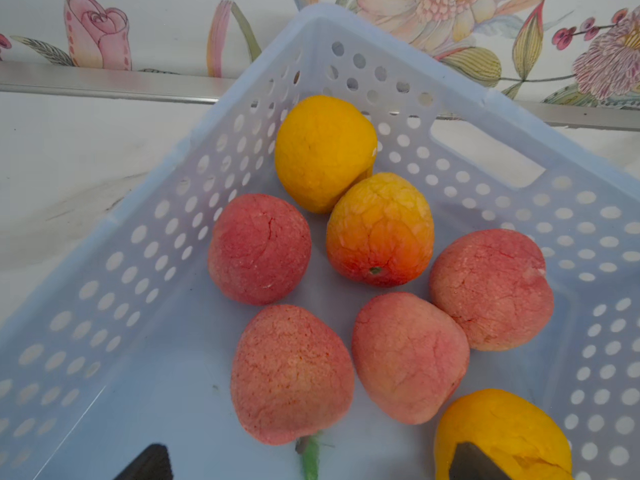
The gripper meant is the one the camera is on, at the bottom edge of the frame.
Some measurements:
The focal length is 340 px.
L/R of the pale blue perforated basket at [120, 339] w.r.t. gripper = left
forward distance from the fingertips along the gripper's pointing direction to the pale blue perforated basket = 0.08 m
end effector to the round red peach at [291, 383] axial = 0.05 m
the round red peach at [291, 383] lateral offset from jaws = 0.01 m to the left
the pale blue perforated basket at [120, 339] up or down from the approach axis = down
